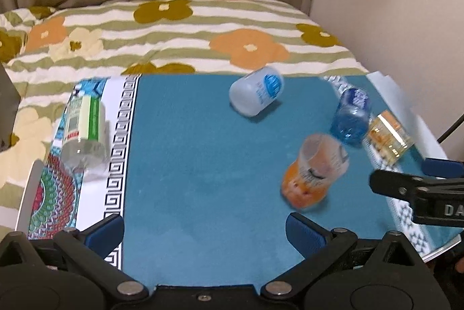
Operator: need width of the white bottle near (253,92)
[A] 5.6 cm
[B] 3.3 cm
[C] 16.5 cm
[D] 9.6 cm
Robot: [A] 5.6 cm
Operator: what is distance of the blue bottle near (351,121) to the camera
[A] 23.9 cm
[B] 52.0 cm
[C] 35.3 cm
Robot: [C] 35.3 cm
